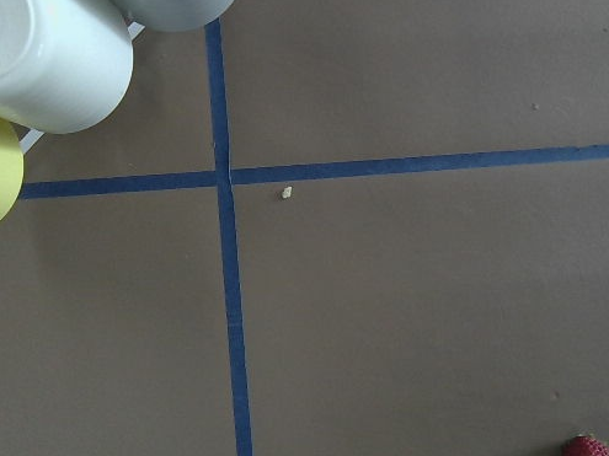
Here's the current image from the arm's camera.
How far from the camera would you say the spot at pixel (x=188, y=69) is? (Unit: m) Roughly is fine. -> about 0.35 m
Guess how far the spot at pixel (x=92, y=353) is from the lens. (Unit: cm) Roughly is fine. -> about 36 cm
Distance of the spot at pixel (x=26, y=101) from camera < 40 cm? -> yes
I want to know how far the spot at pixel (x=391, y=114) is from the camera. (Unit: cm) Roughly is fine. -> about 36 cm
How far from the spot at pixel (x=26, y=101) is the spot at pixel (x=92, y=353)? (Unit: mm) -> about 188 mm
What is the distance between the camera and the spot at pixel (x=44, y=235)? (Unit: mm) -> about 352 mm
